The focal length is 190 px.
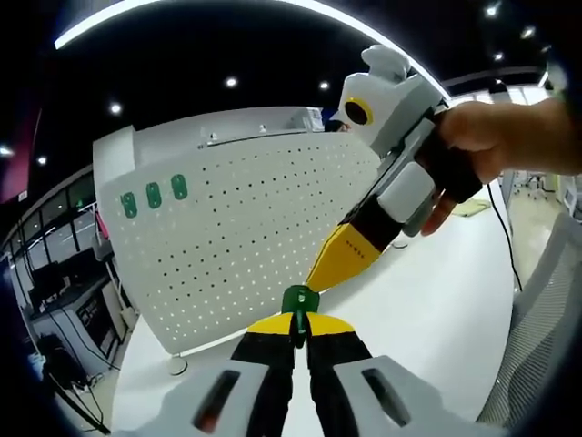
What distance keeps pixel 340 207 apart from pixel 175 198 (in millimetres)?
365

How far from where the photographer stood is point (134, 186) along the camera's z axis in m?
0.242

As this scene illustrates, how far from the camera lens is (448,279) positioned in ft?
0.994

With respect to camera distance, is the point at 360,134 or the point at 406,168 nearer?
the point at 406,168

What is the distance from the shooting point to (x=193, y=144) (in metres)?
2.378

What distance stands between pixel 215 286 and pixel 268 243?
13.5 centimetres

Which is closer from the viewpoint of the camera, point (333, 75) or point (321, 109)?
point (333, 75)

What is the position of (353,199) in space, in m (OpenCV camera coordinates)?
(0.149, -0.060, 0.485)

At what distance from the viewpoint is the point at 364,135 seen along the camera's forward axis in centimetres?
14.3

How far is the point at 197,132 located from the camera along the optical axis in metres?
2.395

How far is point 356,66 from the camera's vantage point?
2522 mm

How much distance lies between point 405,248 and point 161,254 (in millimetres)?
632

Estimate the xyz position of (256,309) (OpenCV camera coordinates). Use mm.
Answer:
(-81, 180, 363)

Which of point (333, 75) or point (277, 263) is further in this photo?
point (333, 75)

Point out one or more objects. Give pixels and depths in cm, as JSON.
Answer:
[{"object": "white pegboard", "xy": [245, 232], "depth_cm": 35.1}]

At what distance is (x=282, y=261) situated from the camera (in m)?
0.390

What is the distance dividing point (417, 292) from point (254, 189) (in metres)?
0.389

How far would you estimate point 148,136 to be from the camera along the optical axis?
6.570 feet
